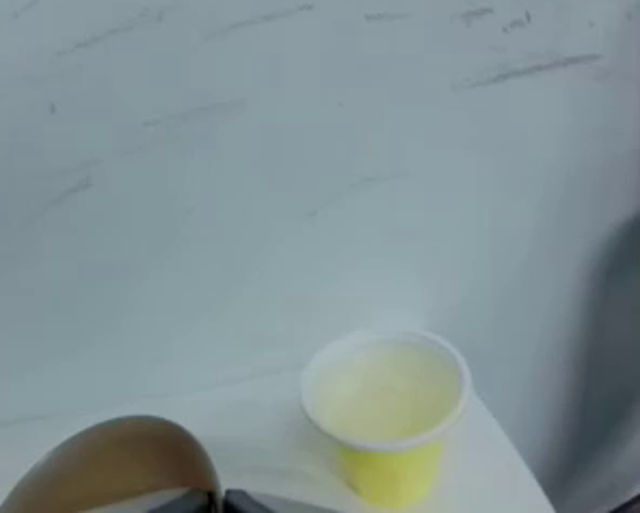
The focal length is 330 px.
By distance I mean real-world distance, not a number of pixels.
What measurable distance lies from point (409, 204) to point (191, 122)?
16.1 cm

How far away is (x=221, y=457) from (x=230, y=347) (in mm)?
92

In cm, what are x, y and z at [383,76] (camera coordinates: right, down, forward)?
(4.6, -11.9, 22.1)

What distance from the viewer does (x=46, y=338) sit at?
0.705 ft

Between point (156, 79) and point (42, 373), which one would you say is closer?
point (156, 79)

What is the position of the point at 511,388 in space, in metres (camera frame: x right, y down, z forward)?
(0.213, 0.129, 0.330)

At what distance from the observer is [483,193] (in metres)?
0.259

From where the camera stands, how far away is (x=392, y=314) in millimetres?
272

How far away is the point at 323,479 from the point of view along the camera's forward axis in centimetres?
16.1

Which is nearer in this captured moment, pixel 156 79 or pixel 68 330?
pixel 156 79

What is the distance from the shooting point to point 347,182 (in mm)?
235

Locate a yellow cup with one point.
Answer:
(390, 408)

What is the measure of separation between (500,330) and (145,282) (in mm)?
316

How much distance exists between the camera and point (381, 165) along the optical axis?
0.237m

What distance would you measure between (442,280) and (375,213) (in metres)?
0.081

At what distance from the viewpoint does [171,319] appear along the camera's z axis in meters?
0.235

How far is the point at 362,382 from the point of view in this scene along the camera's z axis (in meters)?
0.162
